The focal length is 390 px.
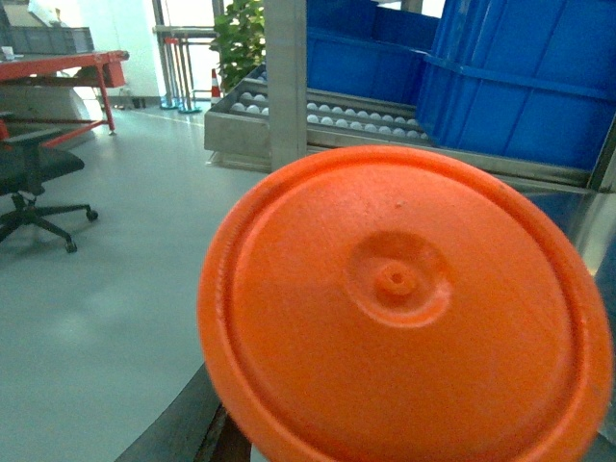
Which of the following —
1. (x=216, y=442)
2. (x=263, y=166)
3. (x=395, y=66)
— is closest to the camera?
(x=216, y=442)

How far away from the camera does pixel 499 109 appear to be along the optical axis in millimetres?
757

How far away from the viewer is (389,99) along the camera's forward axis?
1198 millimetres

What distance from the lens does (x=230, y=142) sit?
734 millimetres

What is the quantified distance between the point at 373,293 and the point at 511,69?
0.814m

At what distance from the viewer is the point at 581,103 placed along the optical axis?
741 millimetres

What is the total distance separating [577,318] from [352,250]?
0.135ft

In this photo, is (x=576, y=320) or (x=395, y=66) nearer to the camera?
(x=576, y=320)

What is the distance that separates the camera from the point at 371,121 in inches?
39.87

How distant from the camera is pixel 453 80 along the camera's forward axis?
77.8 cm

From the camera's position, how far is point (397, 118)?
1083 millimetres

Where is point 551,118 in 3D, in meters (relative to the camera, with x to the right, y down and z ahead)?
(0.468, -0.239, 0.760)

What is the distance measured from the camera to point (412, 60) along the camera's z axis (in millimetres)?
1139

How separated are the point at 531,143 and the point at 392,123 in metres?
0.353

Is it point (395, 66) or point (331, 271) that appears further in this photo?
point (395, 66)

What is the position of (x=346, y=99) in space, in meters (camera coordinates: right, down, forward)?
(0.091, -0.409, 1.130)

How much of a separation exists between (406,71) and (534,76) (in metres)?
0.495

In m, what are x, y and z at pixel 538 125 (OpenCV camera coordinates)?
(0.446, -0.227, 0.768)

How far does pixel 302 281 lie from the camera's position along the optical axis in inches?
2.73

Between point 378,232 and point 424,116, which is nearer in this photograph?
point 378,232

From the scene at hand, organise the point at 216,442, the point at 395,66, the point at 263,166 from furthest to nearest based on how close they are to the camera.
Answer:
the point at 395,66 → the point at 263,166 → the point at 216,442

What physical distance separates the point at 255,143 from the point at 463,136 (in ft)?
1.378

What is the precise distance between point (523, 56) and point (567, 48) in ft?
0.251
